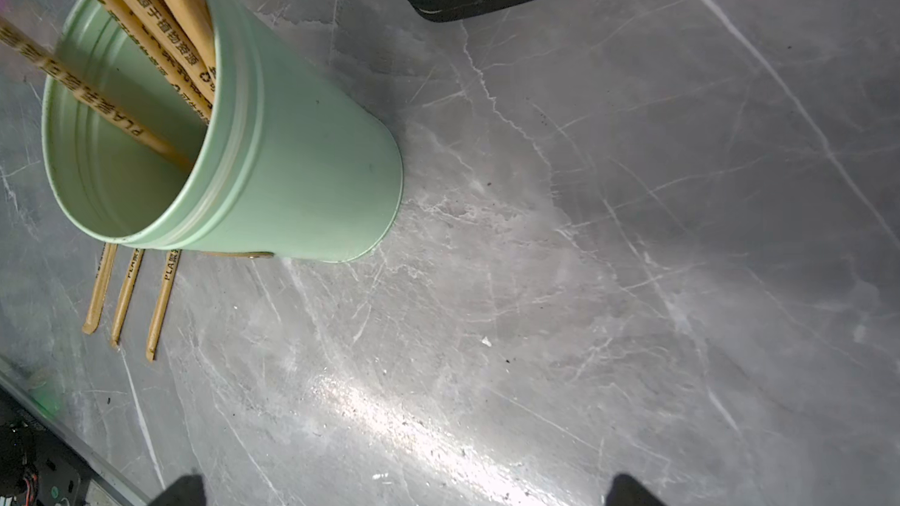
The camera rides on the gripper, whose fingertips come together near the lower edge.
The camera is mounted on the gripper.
Prompt: If the end effector travels 60 mm straight along where it's pointed, does it stop short of the container at pixel (290, 187)? True or false?
Response: True

Prompt: State the lateral offset of the container at pixel (290, 187) with respect to the gripper tips.
Response: Left by 44 mm

